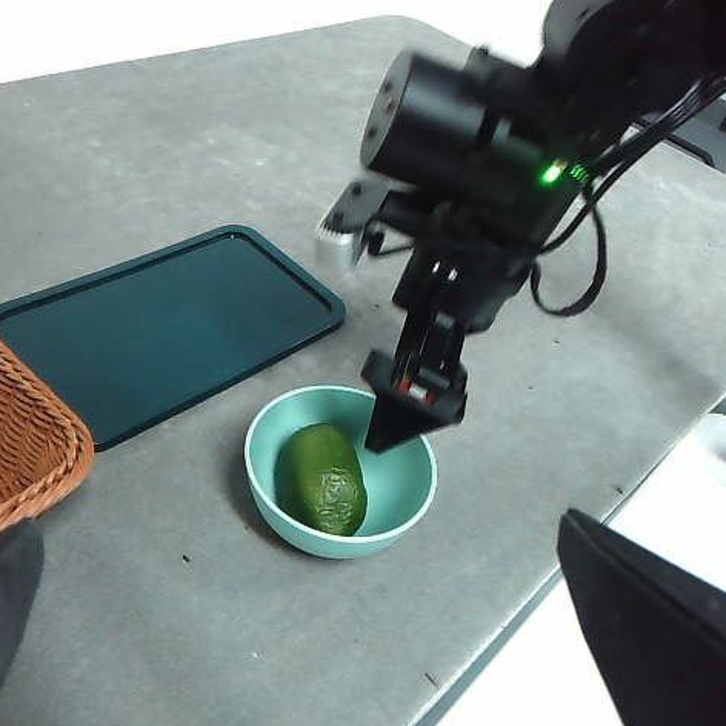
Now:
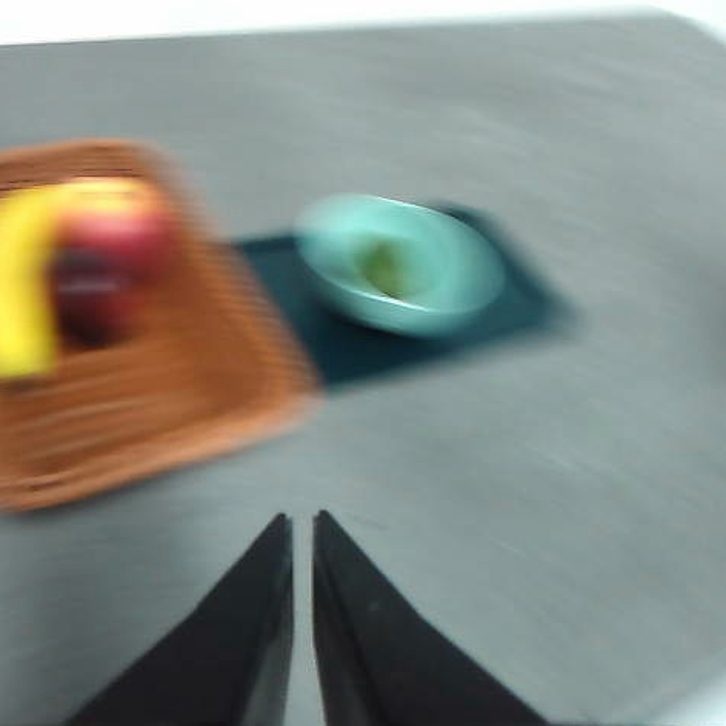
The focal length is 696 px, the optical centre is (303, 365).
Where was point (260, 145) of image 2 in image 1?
[11, 200]
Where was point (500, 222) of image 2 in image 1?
[271, 235]
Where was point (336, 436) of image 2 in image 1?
[145, 485]
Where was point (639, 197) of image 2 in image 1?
hidden
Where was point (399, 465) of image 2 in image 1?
[215, 497]
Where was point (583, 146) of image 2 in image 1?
[334, 150]
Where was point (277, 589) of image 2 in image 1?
on the gripper
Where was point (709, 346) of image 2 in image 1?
hidden
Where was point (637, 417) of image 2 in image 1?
hidden
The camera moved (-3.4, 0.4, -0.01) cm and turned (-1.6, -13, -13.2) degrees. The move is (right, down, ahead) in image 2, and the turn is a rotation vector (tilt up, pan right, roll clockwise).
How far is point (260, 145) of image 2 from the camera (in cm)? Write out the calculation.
Same point in image 1: (11, 200)
Lens distortion: small
With the camera's turn undone = (11, 200) rotated by (1.6, 13, 13.2) degrees = (225, 148)
Disparity in x = 225 − 260 = -35 px
Pixels from centre = 225 − 303 = -78 px
Depth = (focal length × move right − pixels from centre × move ahead) / disparity = (696 × (-3.4) − (-78) × (-0.01)) / (-35) = (-2366.4 − 0.78) / (-35) = -2367.18 / (-35) = 67.6 cm
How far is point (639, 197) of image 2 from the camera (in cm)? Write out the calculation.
Same point in image 1: hidden, so can't triangulate
Depth ≈ 72.0 cm
